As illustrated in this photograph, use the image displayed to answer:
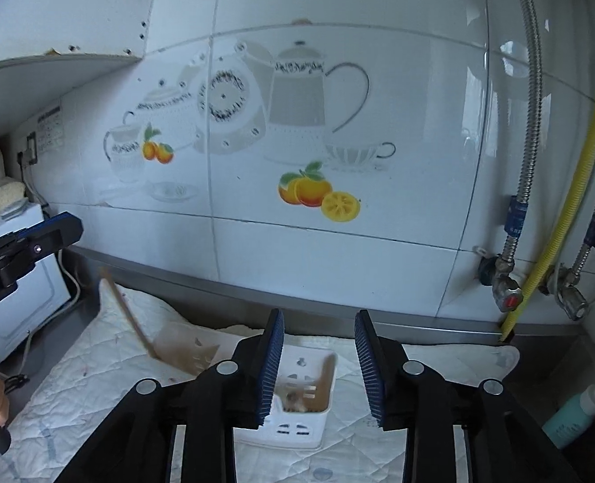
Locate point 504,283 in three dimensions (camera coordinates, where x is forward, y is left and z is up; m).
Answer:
(0.243, -0.235, -0.047)

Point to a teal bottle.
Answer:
(578,413)

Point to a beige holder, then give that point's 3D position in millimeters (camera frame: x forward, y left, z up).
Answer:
(192, 351), at (292, 128, -131)

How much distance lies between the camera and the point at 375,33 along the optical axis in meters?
0.226

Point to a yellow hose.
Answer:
(582, 170)

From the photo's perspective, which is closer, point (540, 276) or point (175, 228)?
point (540, 276)

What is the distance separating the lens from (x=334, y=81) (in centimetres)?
26.2

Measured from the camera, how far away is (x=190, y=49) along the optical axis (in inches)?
10.95

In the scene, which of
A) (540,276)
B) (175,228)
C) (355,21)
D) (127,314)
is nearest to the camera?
(355,21)

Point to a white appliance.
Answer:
(21,284)

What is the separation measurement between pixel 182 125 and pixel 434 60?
1.061 ft

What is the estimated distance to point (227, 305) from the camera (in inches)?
16.03

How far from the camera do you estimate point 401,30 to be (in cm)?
21.6

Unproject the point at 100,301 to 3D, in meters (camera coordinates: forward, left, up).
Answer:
(0.484, 0.442, -0.128)

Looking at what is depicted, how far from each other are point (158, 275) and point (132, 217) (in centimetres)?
11.3

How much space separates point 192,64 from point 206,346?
1.173 ft

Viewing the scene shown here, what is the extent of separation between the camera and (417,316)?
0.354 m

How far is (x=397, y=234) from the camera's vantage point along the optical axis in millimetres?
317

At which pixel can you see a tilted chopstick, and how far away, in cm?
(128, 314), 46.3 cm

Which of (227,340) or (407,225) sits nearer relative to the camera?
(227,340)

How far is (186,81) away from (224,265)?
27.5 cm

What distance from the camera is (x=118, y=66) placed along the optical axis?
29.6cm
